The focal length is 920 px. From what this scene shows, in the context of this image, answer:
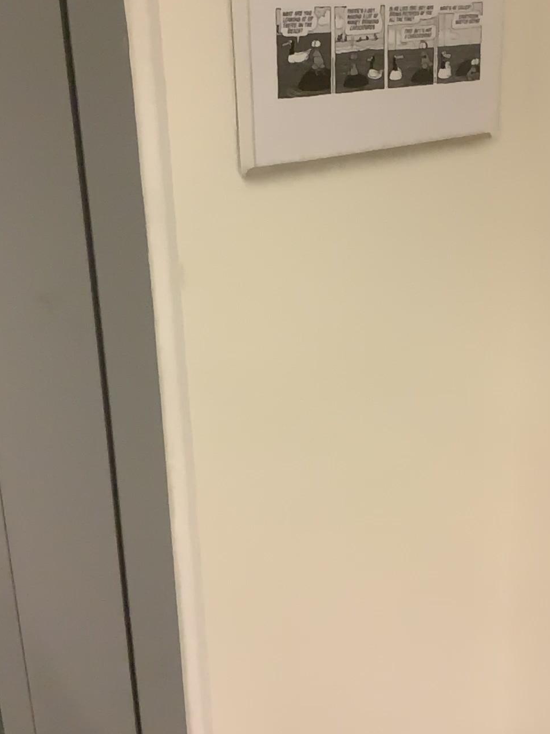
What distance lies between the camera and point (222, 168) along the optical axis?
56 cm

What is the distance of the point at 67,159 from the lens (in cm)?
53

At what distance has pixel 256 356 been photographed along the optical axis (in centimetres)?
62

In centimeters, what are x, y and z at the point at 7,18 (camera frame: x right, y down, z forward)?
(-15, -19, 49)

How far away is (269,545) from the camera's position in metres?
0.68

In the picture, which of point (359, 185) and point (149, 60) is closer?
point (149, 60)

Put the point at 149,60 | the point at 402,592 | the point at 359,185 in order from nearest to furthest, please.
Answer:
the point at 149,60 → the point at 359,185 → the point at 402,592

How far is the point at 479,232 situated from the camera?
0.70 meters

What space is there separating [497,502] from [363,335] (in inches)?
9.0

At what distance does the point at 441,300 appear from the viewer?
27.6 inches

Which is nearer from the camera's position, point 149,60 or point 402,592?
point 149,60

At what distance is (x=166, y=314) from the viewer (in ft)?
1.88

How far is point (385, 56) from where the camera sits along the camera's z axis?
601 millimetres

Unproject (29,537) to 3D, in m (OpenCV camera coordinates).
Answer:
(-0.16, 0.11, 0.60)

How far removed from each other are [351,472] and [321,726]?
22 cm

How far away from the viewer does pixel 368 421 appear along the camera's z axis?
0.70 meters

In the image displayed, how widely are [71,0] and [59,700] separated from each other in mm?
458

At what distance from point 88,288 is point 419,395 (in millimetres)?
284

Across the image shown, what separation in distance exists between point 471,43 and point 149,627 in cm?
47

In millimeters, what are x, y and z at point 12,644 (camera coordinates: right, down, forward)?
(-170, 179, 614)

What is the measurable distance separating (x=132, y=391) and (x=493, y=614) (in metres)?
0.43

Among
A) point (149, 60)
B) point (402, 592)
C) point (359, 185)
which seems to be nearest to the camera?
point (149, 60)
